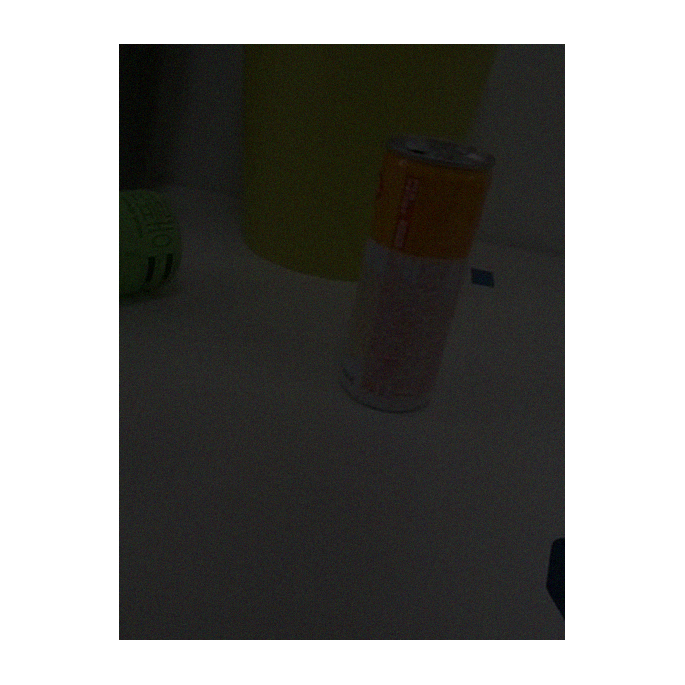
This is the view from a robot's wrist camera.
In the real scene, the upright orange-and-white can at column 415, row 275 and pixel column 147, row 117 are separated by 34.5 centimeters, point to point.
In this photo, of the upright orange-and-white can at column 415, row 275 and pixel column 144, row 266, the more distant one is pixel column 144, row 266.
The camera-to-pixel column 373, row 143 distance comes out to 46.6 centimeters.
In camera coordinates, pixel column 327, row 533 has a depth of 27.4 centimeters.
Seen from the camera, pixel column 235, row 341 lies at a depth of 40.4 centimeters.
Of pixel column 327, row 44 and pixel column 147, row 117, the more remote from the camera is pixel column 147, row 117.
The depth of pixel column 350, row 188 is 48.1 centimeters.
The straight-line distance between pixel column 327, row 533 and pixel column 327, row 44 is 31.0 centimeters.
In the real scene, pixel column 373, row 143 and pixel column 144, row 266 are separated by 17.7 centimeters, point to point.
